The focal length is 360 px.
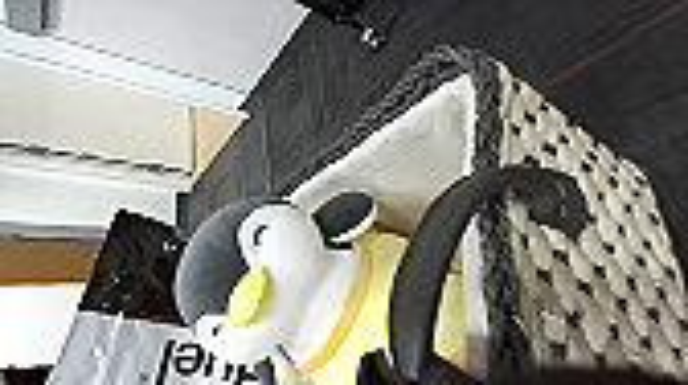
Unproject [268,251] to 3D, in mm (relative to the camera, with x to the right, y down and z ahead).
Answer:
(-42, 35, 227)

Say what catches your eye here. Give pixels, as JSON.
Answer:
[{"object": "basket", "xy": [583, 235]}]

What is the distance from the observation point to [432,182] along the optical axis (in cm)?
29.2

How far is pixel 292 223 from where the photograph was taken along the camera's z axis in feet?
0.774

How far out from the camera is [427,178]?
0.288 meters

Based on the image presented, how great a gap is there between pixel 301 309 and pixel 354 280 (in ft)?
0.131

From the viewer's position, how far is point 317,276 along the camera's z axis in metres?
0.239

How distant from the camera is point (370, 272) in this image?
247 mm

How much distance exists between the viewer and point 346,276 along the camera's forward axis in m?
0.244

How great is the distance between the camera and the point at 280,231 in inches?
9.12

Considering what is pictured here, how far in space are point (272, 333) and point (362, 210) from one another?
0.108 meters

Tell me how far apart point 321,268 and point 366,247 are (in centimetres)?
3.9

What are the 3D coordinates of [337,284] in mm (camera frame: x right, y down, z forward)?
(2, 60, 242)

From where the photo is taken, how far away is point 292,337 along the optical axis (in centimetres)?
24.0
